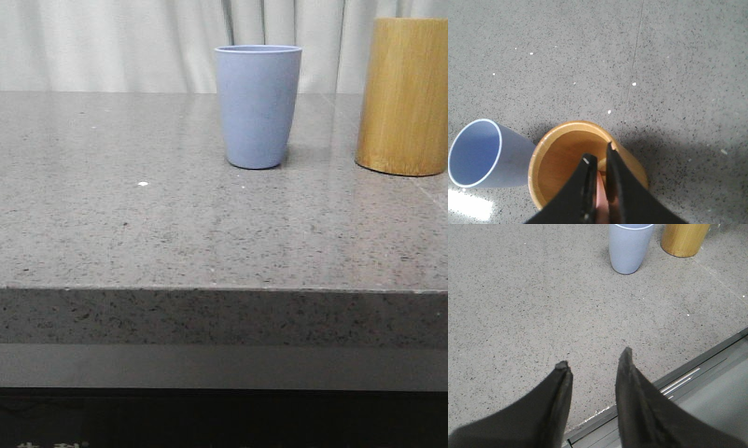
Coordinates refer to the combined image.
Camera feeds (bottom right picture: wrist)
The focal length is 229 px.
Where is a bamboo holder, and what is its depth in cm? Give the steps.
Pixel: (682, 240)
Edge pixels: (661, 240), (703, 240)
Apparent span = 703 − 661 = 42 px
Real span ≈ 8.1 cm
Depth = focal length × real span ÷ apparent span = 229 × 8.1 ÷ 42 = 44.2 cm
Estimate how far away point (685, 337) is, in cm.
36.9
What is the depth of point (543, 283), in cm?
43.0
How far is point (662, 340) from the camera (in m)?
0.364
